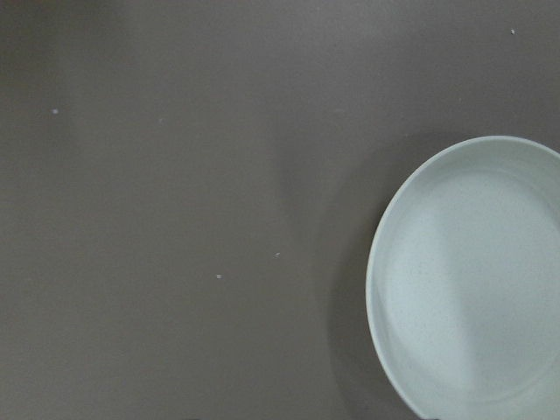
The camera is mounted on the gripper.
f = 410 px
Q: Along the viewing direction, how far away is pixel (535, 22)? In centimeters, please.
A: 31.8 cm
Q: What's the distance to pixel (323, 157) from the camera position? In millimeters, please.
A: 274 mm
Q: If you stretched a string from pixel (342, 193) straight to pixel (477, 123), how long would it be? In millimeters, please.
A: 120 mm
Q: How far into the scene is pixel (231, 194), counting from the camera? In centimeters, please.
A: 26.0 cm
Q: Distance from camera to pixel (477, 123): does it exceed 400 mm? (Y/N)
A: N
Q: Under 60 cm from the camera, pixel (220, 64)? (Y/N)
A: Y
